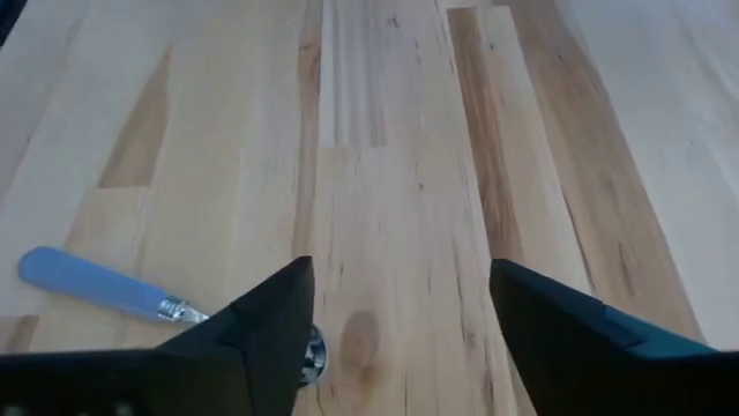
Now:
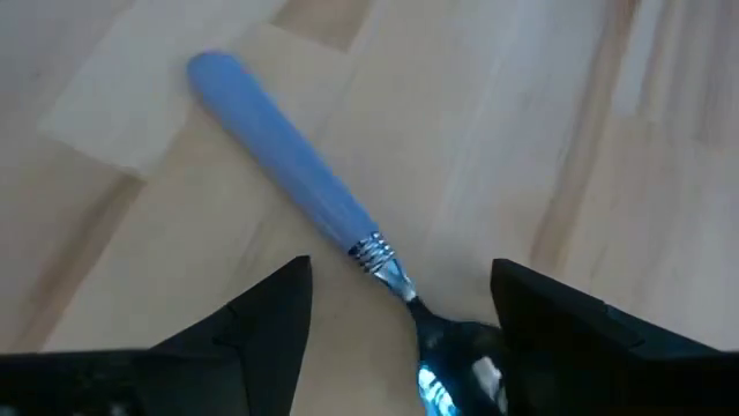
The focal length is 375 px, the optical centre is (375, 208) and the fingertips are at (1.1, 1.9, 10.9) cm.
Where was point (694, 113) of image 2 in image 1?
[368, 131]
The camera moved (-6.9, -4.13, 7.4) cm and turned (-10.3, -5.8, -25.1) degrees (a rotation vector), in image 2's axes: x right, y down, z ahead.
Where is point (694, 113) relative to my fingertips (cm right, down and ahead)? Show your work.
Same point in image 1: (368, 131)
Lens distortion: small
Without the rotation = (368, 131) rotated by (10.3, 5.8, 25.1) degrees = (456, 72)
Parallax in x = 456 - 694 = -238 px
Pixels from centre = 456 - 375 = 81 px
Depth = (focal length × move right - pixels from centre × move ahead) / parallax = (375 × (-6.9) - 81 × 7.4) / (-238) = (-2587.5 - 599.4) / (-238) = -3186.9 / (-238) = 13.4 cm
Right of the camera = (x - centre x) × depth / focal length = (694 - 375) × 13.4 / 375 = 11.4 cm
Down from the camera = (y - centre y) × depth / focal length = (113 - 208) × 13.4 / 375 = -3.4 cm
From the fingertips = (right, down, depth) - fingertips = (11.4, -3.4, 13.4) - (1.1, 1.9, 10.9) = (10.3, -5.3, 2.5) cm
Between the fingers? no
